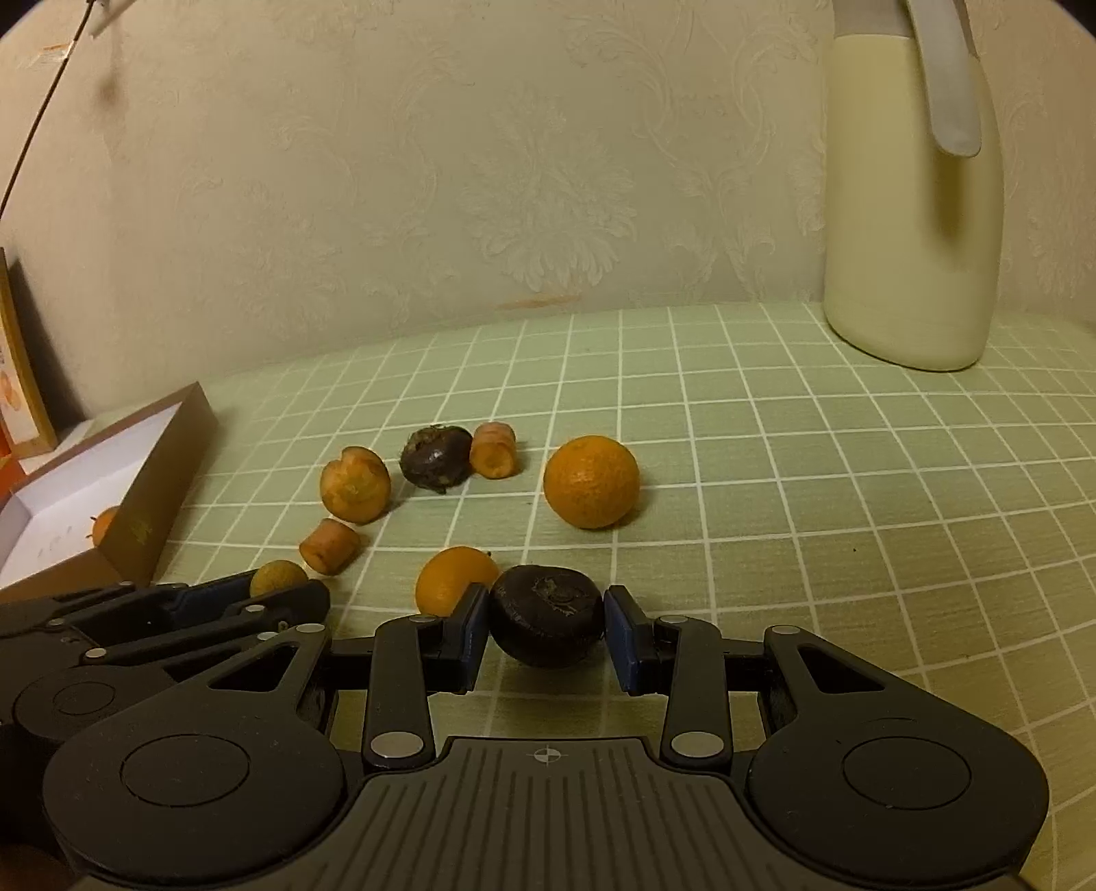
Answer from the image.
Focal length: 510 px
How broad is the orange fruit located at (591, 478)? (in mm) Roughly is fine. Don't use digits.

thirty-eight millimetres

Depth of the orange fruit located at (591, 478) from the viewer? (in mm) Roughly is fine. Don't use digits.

two hundred millimetres

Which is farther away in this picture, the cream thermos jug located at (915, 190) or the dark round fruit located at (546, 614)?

the cream thermos jug

